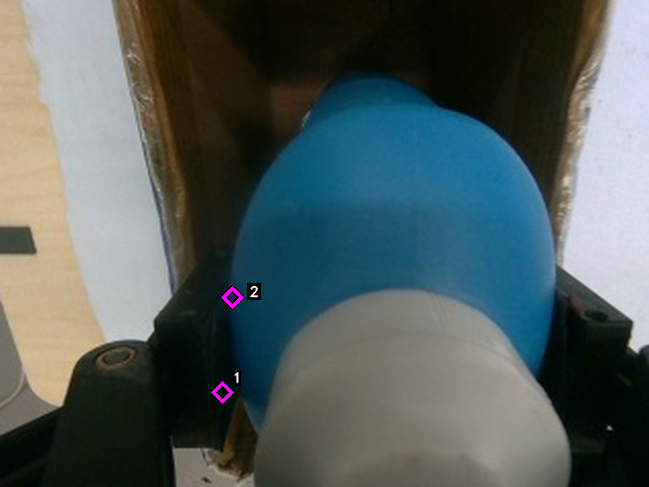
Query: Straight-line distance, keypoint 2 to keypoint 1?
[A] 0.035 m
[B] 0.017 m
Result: B
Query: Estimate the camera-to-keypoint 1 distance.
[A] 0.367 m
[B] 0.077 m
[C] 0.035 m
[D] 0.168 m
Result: B
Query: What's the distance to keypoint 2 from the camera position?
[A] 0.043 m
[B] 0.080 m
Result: B
